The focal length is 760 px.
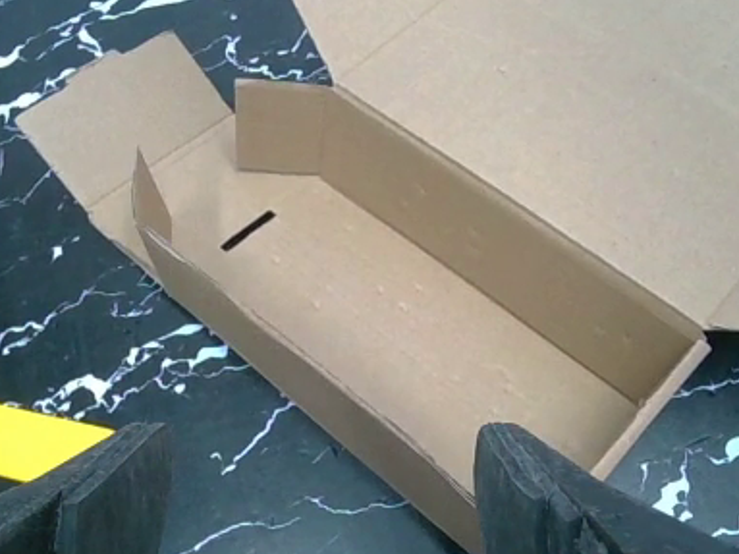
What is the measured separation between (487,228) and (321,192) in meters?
0.085

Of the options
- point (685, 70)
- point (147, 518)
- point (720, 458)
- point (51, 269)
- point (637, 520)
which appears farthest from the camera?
point (51, 269)

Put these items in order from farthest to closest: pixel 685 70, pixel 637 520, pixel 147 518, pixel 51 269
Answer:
pixel 51 269, pixel 685 70, pixel 147 518, pixel 637 520

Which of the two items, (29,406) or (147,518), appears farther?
(29,406)

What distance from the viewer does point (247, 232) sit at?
0.333 meters

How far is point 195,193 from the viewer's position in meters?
0.343

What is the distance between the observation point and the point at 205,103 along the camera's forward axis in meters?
0.364

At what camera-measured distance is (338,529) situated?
28.7cm

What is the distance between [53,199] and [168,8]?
121mm

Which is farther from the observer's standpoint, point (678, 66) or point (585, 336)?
point (678, 66)

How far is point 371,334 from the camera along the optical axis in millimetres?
307

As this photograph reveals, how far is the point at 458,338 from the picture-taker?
0.306 meters

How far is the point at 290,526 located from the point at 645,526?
0.734ft

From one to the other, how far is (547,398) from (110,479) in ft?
0.696

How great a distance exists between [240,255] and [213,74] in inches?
4.53

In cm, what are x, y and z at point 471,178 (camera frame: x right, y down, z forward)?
(3.8, -3.6, 28.9)

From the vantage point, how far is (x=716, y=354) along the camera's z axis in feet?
0.963

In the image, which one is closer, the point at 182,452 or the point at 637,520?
the point at 637,520

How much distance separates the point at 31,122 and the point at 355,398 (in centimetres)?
19.7

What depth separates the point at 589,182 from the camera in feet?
0.930

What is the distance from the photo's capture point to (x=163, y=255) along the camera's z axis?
286 millimetres

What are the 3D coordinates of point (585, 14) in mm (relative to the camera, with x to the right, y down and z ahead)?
(90, -109, 330)

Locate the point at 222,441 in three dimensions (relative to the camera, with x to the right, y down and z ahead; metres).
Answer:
(-0.061, 0.068, 0.310)
